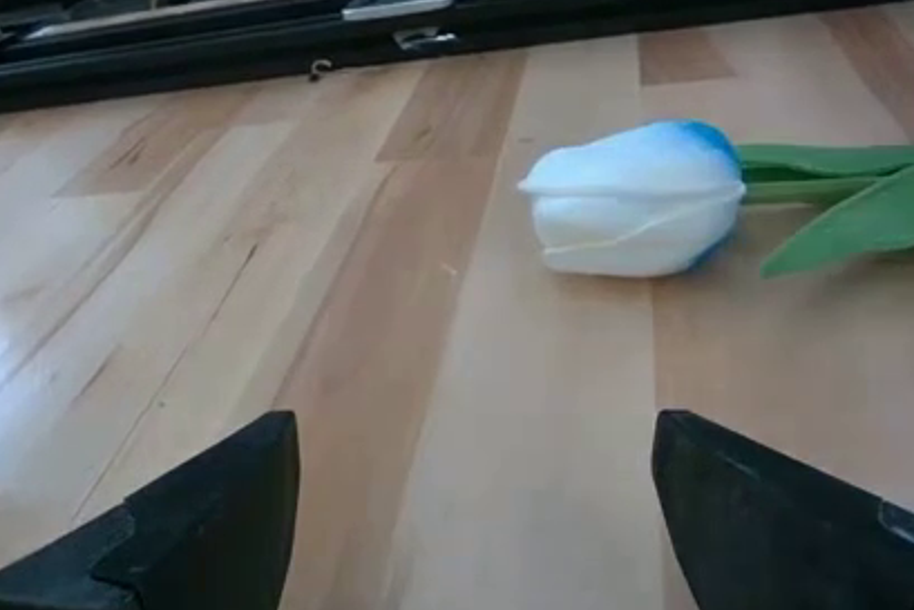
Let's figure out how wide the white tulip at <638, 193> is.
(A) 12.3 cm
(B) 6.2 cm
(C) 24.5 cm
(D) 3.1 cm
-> (D)
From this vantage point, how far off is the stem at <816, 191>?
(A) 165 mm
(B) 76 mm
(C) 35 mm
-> (A)
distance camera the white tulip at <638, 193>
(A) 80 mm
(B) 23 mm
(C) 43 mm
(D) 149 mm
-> (D)
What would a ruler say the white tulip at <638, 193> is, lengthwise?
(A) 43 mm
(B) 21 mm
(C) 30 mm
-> (A)
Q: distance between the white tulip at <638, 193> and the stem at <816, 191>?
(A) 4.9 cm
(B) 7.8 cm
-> (A)
